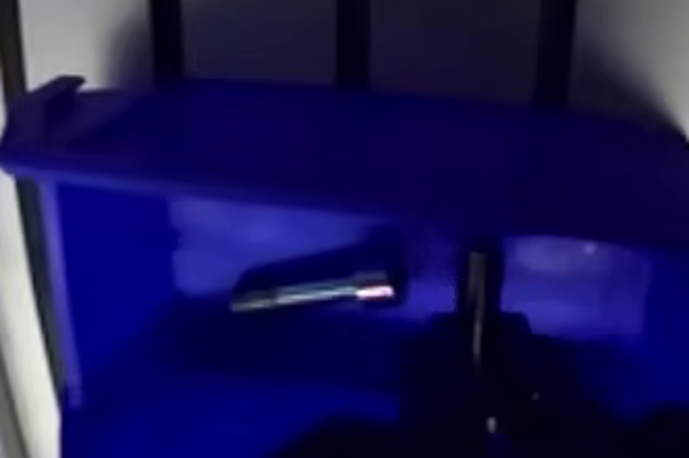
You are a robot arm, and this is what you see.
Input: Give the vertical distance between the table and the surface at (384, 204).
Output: It's 0.068 m up.
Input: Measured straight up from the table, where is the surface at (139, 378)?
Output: It's 0.019 m up.
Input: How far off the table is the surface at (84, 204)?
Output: Its height is 0.023 m.
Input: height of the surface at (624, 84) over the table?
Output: Its height is 0.000 m.
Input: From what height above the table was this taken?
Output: It's 0.191 m up.
